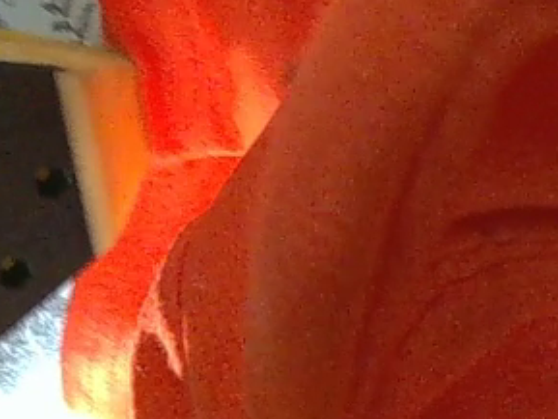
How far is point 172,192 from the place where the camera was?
0.532ft

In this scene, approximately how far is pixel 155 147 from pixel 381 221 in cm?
7.8

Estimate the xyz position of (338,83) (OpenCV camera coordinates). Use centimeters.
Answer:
(0.7, -1.5, 9.2)

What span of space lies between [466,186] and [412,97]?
0.057 ft

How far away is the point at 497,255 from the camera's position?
0.108 meters

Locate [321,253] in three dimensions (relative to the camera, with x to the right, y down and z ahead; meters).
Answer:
(0.005, 0.005, 0.087)

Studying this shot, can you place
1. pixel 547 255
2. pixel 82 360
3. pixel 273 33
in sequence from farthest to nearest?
pixel 82 360 > pixel 273 33 > pixel 547 255

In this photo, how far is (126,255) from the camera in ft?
0.555

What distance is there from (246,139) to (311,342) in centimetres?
6.9

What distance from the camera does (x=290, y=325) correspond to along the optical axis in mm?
86

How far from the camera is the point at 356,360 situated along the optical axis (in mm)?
93

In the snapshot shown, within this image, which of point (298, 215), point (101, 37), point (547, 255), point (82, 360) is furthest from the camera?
point (82, 360)

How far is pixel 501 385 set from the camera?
0.107 m

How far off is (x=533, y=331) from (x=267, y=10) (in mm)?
70

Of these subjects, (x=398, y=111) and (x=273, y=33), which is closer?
(x=398, y=111)

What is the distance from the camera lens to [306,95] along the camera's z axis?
9.3cm

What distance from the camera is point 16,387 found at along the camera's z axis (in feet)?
0.775

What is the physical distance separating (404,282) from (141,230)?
81 mm

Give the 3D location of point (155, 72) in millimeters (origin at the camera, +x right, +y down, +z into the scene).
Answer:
(-25, -27, 150)

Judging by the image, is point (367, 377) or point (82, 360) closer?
point (367, 377)

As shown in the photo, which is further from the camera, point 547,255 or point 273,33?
point 273,33

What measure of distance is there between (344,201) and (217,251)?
1.6 cm

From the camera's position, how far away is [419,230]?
0.100 metres
